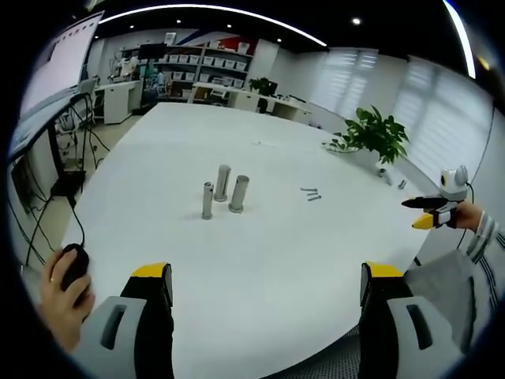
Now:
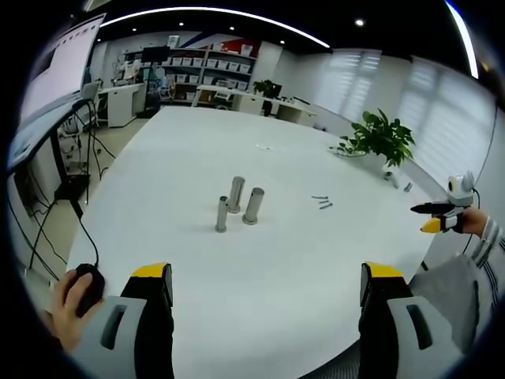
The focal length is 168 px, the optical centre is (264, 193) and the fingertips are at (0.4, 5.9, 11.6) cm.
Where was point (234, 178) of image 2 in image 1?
[220, 166]
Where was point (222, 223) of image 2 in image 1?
[208, 210]
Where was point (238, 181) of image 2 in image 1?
[224, 169]
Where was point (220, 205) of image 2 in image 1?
[205, 191]
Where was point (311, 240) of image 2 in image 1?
[298, 230]
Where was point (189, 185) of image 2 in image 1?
[179, 176]
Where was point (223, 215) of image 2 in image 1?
[208, 202]
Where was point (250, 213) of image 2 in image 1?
[236, 201]
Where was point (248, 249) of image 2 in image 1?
[233, 236]
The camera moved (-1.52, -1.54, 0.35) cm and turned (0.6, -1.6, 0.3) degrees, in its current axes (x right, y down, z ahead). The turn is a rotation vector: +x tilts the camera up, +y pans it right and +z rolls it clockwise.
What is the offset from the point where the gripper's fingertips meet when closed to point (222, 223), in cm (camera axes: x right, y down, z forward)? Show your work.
Same point in image 1: (208, 210)
Lens distortion: small
With the camera's turn undone = (208, 210) rotated by (-0.6, 1.6, -0.3) degrees = (213, 212)
Shift in y = 212 - 223 = -11 px
Pixels from centre = 212 - 193 = 19 px
Depth = (focal length * move down - pixels from centre * move ahead) / shift = (168 * (-1.54) - 19 * 0.35) / (-11) = (-258.72 - 6.65) / (-11) = -265.37 / (-11) = 24.1 cm
Right of the camera: about -6.2 cm
Down from the camera: about 4.4 cm
From the fingertips = (right, down, depth) - fingertips = (-6.2, 4.4, 24.1) - (0.4, 5.9, 11.6) = (-6.6, -1.5, 12.5) cm
Would closing now pinch that exact spot? no
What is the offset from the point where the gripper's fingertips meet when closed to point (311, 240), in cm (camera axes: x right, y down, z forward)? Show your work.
Same point in image 1: (298, 230)
Lens distortion: small
With the camera's turn undone = (298, 230) rotated by (-0.6, 1.6, -0.3) degrees = (303, 232)
Shift in x = 303 - 311 = -8 px, too small to triangulate
Estimated depth: about 29.0 cm
Right of the camera: about 8.6 cm
Down from the camera: about 8.6 cm
From the fingertips = (right, down, depth) - fingertips = (8.6, 8.6, 29.0) - (0.4, 5.9, 11.6) = (8.2, 2.7, 17.4) cm
Would closing now pinch that exact spot? no
